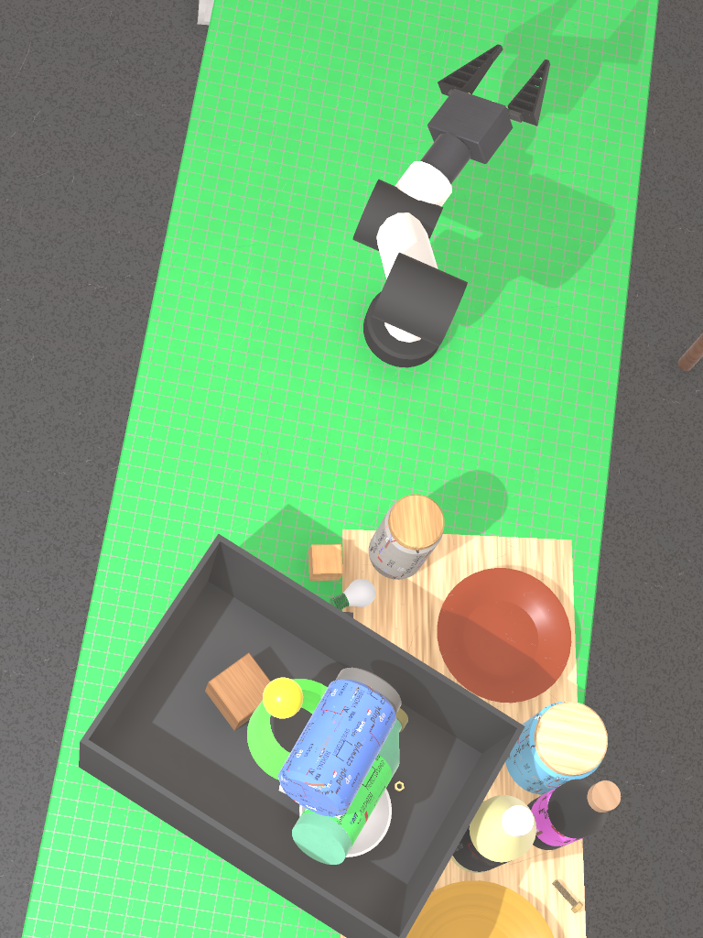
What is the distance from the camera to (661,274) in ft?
10.80

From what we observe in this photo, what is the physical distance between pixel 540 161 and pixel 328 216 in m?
0.29

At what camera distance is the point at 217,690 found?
1911 mm

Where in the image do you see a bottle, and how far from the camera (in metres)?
(496,834), 1.798 metres

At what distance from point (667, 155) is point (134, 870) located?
78.41 inches

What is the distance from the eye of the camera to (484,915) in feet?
6.34

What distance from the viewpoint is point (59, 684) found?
288.1 cm

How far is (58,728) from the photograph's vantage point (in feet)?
9.38

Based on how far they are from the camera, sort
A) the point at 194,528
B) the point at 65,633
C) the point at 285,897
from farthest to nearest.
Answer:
the point at 65,633
the point at 194,528
the point at 285,897

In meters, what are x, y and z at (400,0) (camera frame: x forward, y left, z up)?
(2.289, -0.064, 0.610)

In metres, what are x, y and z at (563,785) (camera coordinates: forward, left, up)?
(1.853, -0.224, -0.334)

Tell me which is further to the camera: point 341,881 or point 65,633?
point 65,633

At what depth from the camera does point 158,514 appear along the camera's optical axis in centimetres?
202.4

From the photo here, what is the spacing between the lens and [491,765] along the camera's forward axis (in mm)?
1858

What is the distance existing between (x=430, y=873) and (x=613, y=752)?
1240 mm

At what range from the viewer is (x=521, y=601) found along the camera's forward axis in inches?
80.73

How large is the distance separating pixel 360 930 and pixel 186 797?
0.25 metres

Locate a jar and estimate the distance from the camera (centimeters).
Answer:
(406, 537), 191.6 centimeters

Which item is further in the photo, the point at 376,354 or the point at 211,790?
the point at 376,354
